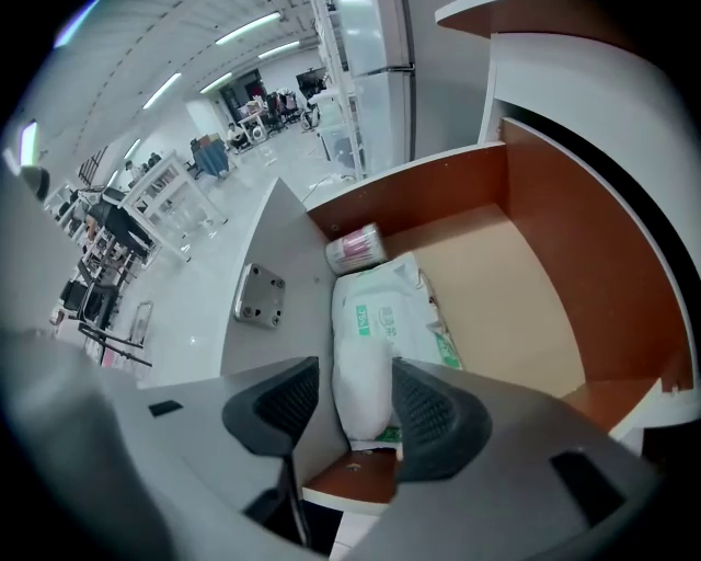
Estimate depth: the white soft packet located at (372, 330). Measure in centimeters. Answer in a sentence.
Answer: The white soft packet located at (372, 330) is at a depth of 15.2 cm.
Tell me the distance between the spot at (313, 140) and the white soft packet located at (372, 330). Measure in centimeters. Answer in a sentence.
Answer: Between the spot at (313, 140) and the white soft packet located at (372, 330), the distance is 297.2 cm.
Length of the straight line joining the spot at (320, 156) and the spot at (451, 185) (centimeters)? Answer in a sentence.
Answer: The estimated distance from the spot at (451, 185) to the spot at (320, 156) is 203.2 cm.
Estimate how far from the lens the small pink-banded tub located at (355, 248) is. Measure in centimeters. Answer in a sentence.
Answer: The small pink-banded tub located at (355, 248) lies at roughly 21.1 cm from the camera.
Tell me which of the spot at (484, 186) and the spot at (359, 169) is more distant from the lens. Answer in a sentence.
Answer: Of the spot at (484, 186) and the spot at (359, 169), the one with the larger depth is the spot at (359, 169).
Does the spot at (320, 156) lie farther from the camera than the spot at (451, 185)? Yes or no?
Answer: Yes
